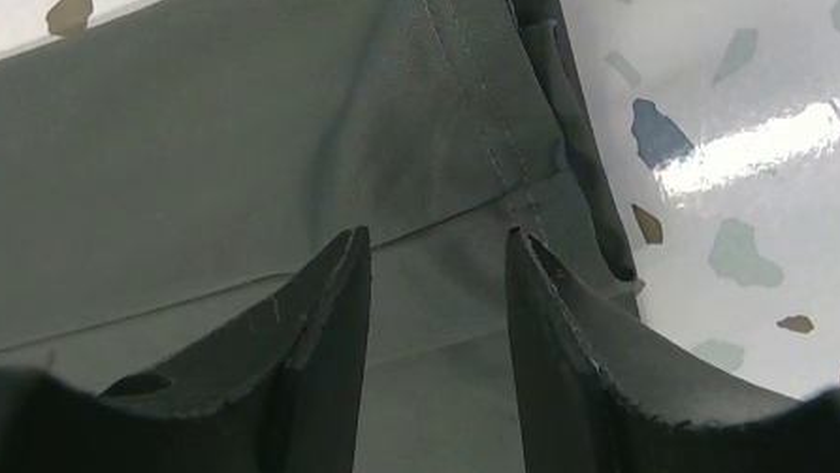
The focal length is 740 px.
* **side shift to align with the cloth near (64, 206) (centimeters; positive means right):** -11.2
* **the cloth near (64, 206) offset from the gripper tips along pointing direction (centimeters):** 4.9
